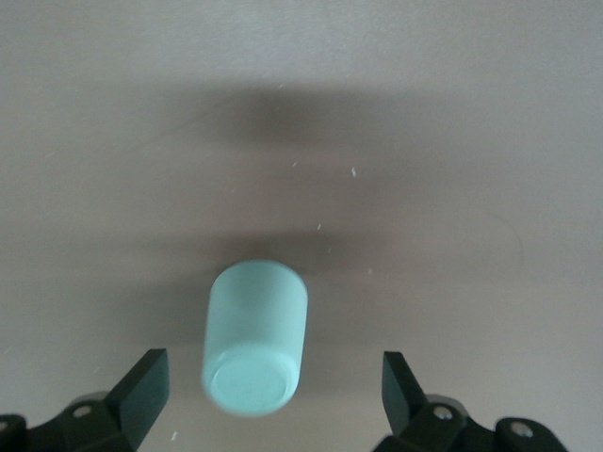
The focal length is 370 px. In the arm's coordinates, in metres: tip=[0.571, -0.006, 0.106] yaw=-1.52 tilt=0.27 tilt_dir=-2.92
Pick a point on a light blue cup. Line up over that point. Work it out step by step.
Light blue cup: pixel (258, 298)
Where the gripper would land: (280, 253)
Error right in the image ≈ -0.015 m
Error up in the image ≈ -0.014 m
Image right, in the arm's axes = (cos(yaw), sin(yaw)) = (cos(-1.52), sin(-1.52)) = (0.051, -0.999)
Image up, in the arm's axes = (-sin(yaw), cos(yaw)) = (0.999, 0.051)
Move = error right · image right + error up · image up = -0.015 · (0.051, -0.999) + (-0.014) · (0.999, 0.051) = (-0.015, 0.014) m
New position = tip + move = (0.571, -0.006) + (-0.015, 0.014) = (0.556, 0.008) m
Length of the move = √((-0.015)² + 0.014²) = 0.021 m
Lined up already (within 0.02 m)? 0.021 ≥ 0.02, so no
